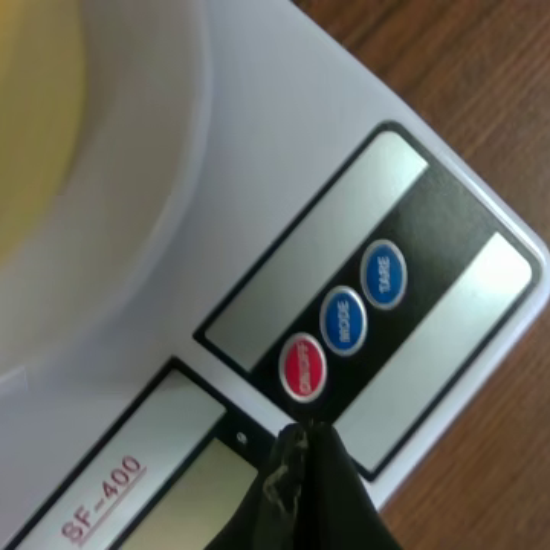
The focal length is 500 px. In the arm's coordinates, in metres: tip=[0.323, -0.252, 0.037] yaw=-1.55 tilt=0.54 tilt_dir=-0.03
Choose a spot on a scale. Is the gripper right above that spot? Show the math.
Scale: at (336, 304)
Where the gripper would land: (311, 427)
Error right in the picture ≈ 0.006 m
Error up in the picture ≈ 0.029 m
Picture right, in the arm's axes = (cos(yaw), sin(yaw)) = (cos(-1.55), sin(-1.55)) = (0.021, -1.000)
Picture up, in the arm's axes = (-sin(yaw), cos(yaw)) = (1.000, 0.021)
Move = error right × picture right + error up × picture up = 0.006 × (0.021, -1.000) + 0.029 × (1.000, 0.021) = (0.029, -0.005) m
Goal = tip + move = (0.323, -0.252) + (0.029, -0.005) = (0.352, -0.257) m
Length of the move = √(0.029² + (-0.005)²) = 0.029 m
Lined up (within 0.02 m)? 0.029 ≥ 0.02, so no
